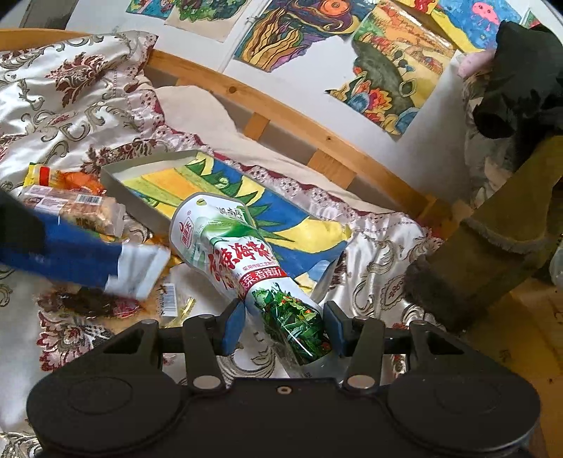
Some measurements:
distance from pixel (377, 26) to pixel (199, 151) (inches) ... 23
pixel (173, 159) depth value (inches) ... 18
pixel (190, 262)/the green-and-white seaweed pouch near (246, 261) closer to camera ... green-and-white seaweed pouch near (246, 261)
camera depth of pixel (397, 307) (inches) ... 13
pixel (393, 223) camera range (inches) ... 20
